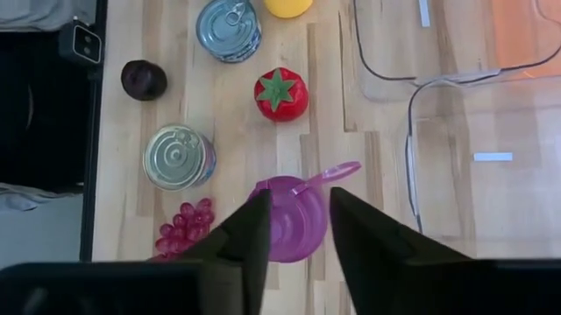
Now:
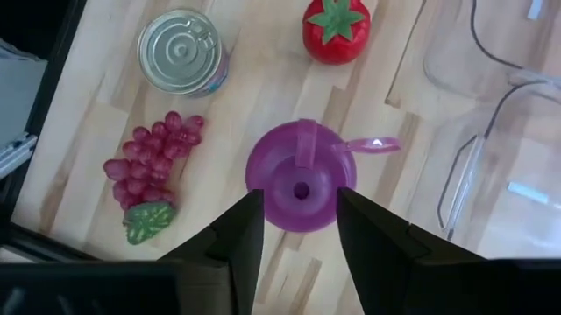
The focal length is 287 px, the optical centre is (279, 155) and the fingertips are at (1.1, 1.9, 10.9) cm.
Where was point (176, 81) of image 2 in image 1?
[179, 179]
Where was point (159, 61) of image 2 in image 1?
[162, 169]
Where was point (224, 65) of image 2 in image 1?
[211, 152]
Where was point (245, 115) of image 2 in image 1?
[241, 183]
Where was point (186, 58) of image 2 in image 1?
[181, 159]
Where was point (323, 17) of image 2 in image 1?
[266, 92]
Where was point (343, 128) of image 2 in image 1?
[320, 163]
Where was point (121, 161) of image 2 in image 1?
[158, 257]
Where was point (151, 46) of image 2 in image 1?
[153, 161]
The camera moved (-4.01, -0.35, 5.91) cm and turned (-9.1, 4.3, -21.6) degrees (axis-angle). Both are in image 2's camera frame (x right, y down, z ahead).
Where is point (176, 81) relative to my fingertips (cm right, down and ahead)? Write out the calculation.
Match in image 1: (179, 179)
Lens distortion: small
Without the rotation = (179, 179) rotated by (9.1, -4.3, 21.6) degrees = (160, 90)
Shift in x = 160 - 176 = -16 px
Pixels from centre = 160 - 279 = -119 px
Depth = (focal length × move right - pixels from centre × move ahead) / shift = (287 × (-4.01) - (-119) × 5.91) / (-16) = (-1150.87 - (-703.29)) / (-16) = -447.58 / (-16) = 28.0 cm
Right of the camera = (x - centre x) × depth / focal length = (176 - 279) × 28.0 / 287 = -10.0 cm
Down from the camera = (y - centre y) × depth / focal length = (81 - 155) × 28.0 / 287 = -7.2 cm
Offset = (right, down, depth) - fingertips = (-10.0, -7.2, 28.0) - (1.1, 1.9, 10.9) = (-11.1, -9.1, 17.1) cm
Between the fingers? no
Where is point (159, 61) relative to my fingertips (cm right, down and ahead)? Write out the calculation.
Match in image 1: (162, 169)
Lens distortion: small
Without the rotation = (162, 169) rotated by (9.1, -4.3, 21.6) degrees = (146, 73)
Shift in x = 146 - 159 = -13 px
Pixels from centre = 146 - 279 = -133 px
Depth = (focal length × move right - pixels from centre × move ahead) / shift = (287 × (-4.01) - (-133) × 5.91) / (-13) = (-1150.87 - (-786.03)) / (-13) = -364.84 / (-13) = 28.1 cm
Right of the camera ≈ -11.9 cm
Down from the camera ≈ -9.2 cm
Offset = (right, down, depth) - fingertips = (-11.9, -9.2, 28.1) - (1.1, 1.9, 10.9) = (-13.0, -11.1, 17.2) cm
Between the fingers? no
